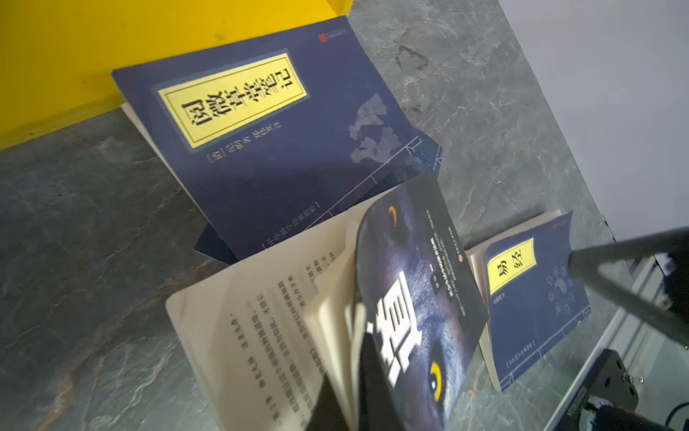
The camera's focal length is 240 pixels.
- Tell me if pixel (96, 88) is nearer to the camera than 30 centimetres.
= Yes.
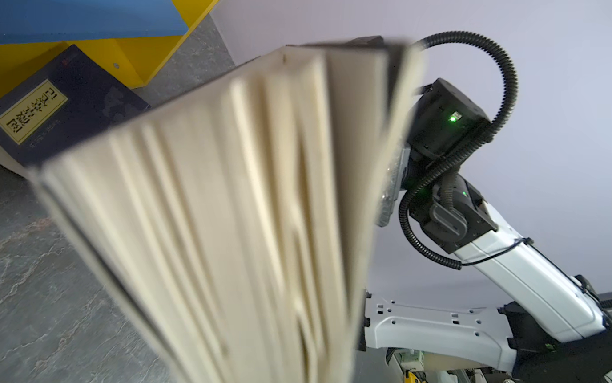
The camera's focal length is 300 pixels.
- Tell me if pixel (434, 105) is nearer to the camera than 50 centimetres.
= Yes.
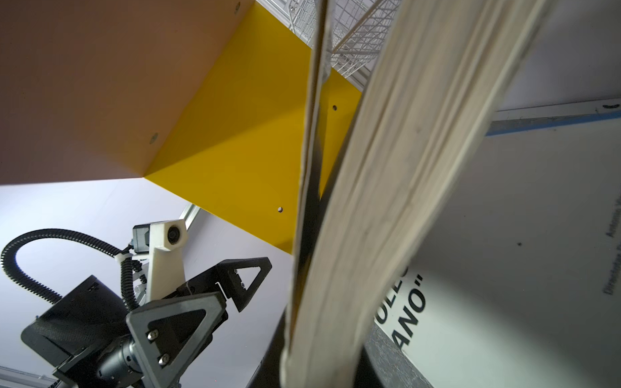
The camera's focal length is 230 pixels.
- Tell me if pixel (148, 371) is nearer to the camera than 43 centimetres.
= Yes.
